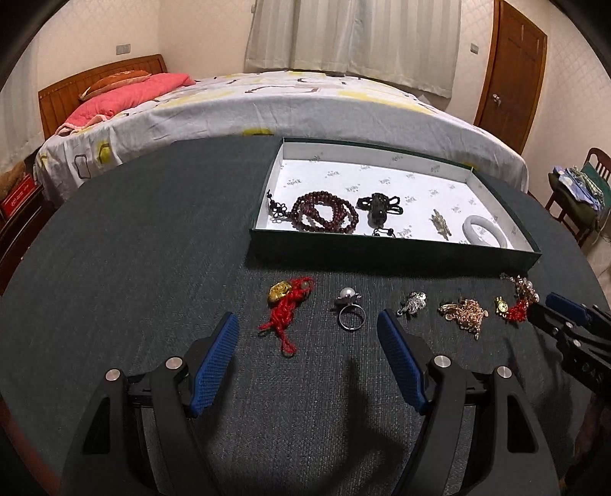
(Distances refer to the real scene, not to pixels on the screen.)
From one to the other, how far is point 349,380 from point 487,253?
0.170 metres

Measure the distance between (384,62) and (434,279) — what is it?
1855 millimetres

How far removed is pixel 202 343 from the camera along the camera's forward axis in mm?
85

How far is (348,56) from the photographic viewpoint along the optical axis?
1.258m

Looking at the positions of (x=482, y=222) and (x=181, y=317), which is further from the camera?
(x=482, y=222)

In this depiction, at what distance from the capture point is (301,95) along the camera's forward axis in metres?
0.462

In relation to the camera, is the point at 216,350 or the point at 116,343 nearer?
the point at 216,350

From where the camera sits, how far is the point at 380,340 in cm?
11.2

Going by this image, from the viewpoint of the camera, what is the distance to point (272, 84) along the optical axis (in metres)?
0.674

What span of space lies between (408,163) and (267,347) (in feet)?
1.078

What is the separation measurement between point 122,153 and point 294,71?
4.811 ft

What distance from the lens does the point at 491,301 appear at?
0.171 metres

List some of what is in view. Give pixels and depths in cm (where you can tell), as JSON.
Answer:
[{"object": "dark red bead bracelet", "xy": [324, 217]}, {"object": "round dark table", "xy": [133, 267], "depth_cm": 17.8}, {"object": "wooden door", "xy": [511, 72]}, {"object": "small brooch", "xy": [439, 224], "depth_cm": 23.7}, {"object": "pearl ring", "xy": [349, 308]}, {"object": "bed", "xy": [306, 99], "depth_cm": 45.6}]

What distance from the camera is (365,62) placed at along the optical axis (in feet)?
4.170

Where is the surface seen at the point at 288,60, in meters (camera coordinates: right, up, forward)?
(-0.149, 1.480, 1.321)

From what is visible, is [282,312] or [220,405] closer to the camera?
[220,405]

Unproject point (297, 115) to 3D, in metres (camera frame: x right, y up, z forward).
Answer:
(-0.025, 0.325, 0.473)

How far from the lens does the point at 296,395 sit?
0.122 metres
